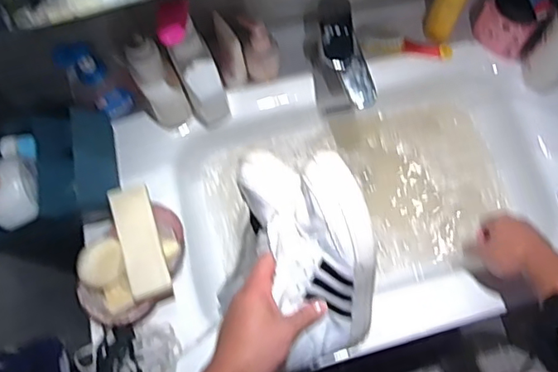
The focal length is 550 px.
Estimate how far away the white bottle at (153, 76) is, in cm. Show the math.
Endpoints: (133, 37), (178, 127)
Actual span ≈ 14.2 cm
Span in the image = √((178 − 133)² + (127 − 37)²) = 101 px
Depth = focal length × actual span / span in the image = 550 × 14.2 / 101 = 77.3 cm
